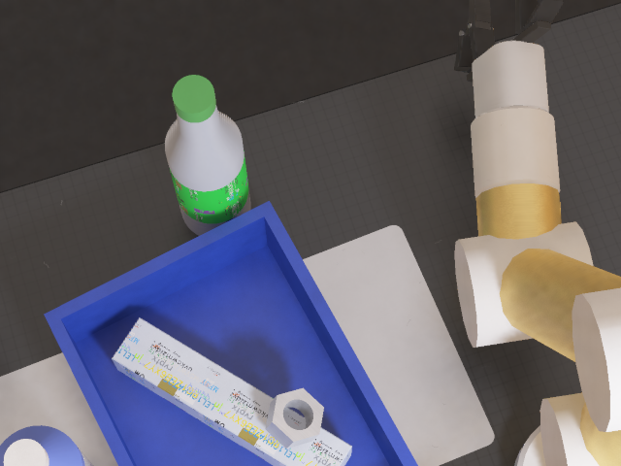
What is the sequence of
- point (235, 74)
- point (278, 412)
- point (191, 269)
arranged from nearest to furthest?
1. point (278, 412)
2. point (191, 269)
3. point (235, 74)

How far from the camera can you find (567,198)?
125.8 centimetres

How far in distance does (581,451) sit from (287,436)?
0.798 ft

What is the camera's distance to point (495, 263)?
3.509ft

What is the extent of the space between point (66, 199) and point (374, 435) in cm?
33.4

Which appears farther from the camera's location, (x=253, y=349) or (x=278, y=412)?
(x=253, y=349)

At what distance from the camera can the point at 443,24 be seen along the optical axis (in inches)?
78.89

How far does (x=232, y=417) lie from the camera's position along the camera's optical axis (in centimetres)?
115.4

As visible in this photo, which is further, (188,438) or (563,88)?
(563,88)

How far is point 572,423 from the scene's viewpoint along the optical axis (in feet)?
3.25

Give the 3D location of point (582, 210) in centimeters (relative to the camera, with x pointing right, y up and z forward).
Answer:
(23.3, 2.0, 125.5)

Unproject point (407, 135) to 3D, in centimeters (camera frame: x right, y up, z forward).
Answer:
(8.4, 8.5, 127.9)

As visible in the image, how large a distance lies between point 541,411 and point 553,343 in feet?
0.29

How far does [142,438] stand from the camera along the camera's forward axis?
3.904 ft

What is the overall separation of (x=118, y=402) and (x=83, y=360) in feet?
0.15

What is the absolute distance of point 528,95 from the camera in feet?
3.68

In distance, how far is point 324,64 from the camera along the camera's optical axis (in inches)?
78.65
